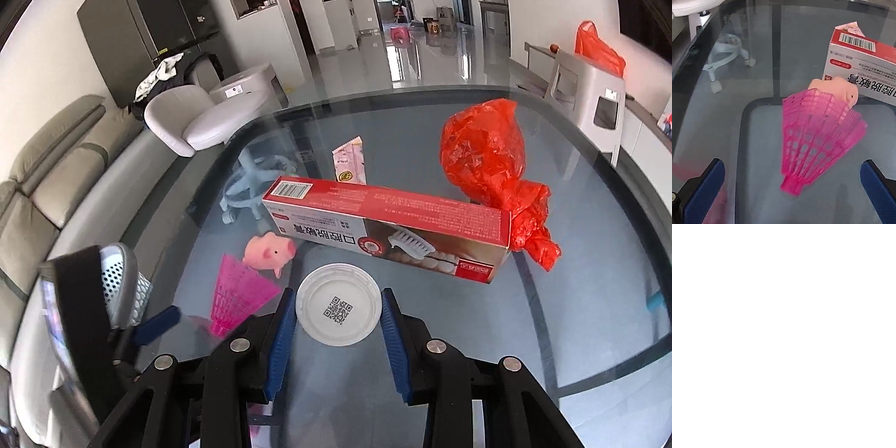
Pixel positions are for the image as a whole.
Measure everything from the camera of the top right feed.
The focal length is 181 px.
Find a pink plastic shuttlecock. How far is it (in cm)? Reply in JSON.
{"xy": [816, 141], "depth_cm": 11.6}
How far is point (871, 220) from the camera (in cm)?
11.6
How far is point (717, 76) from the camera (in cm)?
20.8
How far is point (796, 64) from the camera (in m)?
0.23
